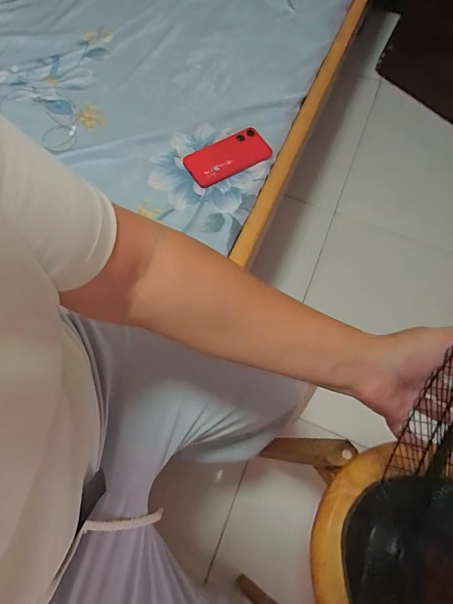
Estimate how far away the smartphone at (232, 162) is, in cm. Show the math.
Edge pixels: (189, 174), (264, 139)
Actual span across the line of sight ≈ 15.2 cm
Span in pixels = √((264 - 189)² + (174 - 139)²) = 83 px
Focal length ≈ 400 px
Distance from the camera = focal length × actual span / span in pixels = 400 × 15.2 / 83 = 73.3 cm
